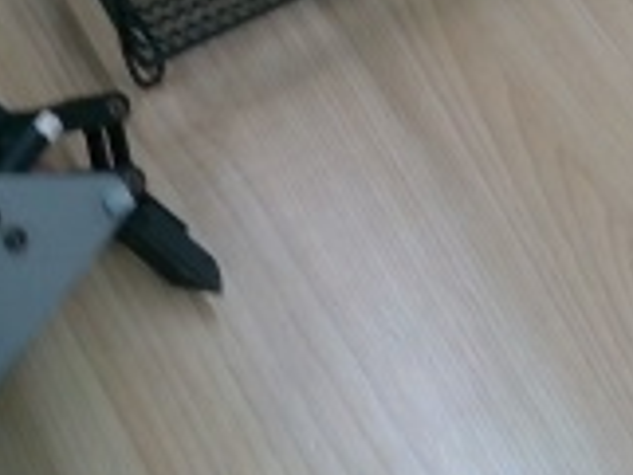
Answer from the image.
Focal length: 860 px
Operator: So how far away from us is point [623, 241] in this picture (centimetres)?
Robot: 30.3 cm
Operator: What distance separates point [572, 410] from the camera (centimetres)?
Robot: 28.0 cm
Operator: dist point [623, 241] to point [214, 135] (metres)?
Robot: 0.146 m
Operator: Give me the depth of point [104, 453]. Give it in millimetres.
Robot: 264 mm
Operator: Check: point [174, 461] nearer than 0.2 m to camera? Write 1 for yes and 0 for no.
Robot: 0
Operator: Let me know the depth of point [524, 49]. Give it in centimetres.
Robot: 33.0 cm
